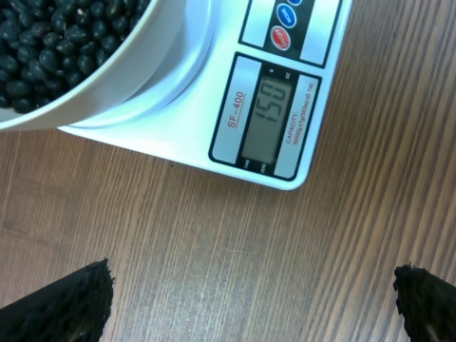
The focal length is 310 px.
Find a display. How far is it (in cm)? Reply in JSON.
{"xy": [268, 115], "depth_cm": 18.8}
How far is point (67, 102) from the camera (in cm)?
10.5
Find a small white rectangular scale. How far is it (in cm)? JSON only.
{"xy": [237, 128], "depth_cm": 18.7}
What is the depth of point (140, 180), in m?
0.208
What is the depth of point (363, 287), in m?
0.206
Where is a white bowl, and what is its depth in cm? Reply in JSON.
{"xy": [114, 82], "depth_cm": 11.4}
